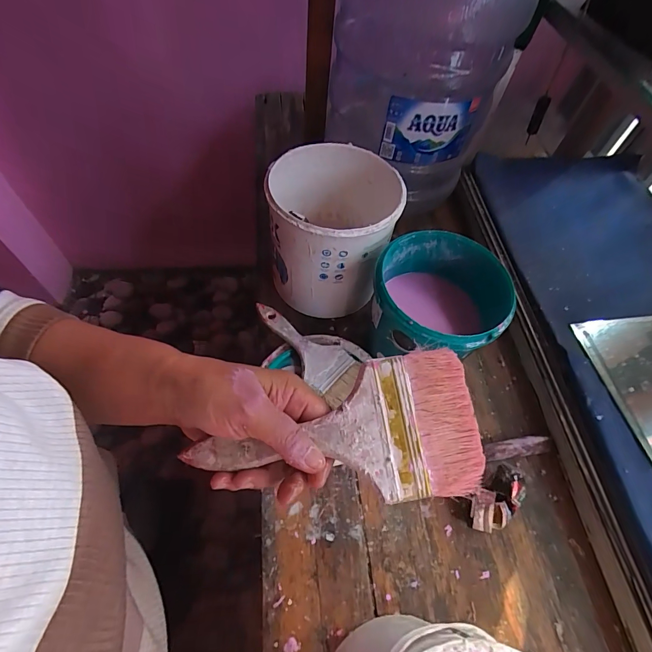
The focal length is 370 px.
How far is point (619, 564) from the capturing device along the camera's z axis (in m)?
0.398

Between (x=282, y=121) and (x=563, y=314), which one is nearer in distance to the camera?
(x=563, y=314)

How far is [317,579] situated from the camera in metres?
0.406

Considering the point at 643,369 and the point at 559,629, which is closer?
the point at 559,629

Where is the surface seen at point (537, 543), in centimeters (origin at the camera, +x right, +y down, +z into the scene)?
(25.3, 25.9, 44.2)

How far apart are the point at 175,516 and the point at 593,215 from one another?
48.67 inches

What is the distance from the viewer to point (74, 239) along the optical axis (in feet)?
4.614

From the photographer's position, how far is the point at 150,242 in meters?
1.358

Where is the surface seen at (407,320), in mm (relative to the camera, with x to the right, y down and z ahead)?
(89, -6, 408)

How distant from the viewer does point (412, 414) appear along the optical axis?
25.6cm

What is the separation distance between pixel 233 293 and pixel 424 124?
3.196 feet

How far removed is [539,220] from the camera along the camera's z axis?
0.708 m

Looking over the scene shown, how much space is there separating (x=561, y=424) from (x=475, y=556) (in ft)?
0.657

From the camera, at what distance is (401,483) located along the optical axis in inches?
9.64

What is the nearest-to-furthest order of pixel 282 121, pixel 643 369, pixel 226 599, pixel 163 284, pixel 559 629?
pixel 559 629
pixel 643 369
pixel 282 121
pixel 226 599
pixel 163 284

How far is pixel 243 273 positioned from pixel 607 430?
1145mm

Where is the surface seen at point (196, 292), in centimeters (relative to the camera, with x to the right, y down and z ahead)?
(-49.1, -12.6, 140.6)

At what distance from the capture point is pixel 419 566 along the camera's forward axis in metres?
0.420

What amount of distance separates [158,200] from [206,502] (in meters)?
0.974

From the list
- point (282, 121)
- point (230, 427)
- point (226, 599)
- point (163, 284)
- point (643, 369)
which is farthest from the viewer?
point (163, 284)

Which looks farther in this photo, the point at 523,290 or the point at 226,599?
the point at 226,599

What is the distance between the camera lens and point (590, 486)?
0.441 m

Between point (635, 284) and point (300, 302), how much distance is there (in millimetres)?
571
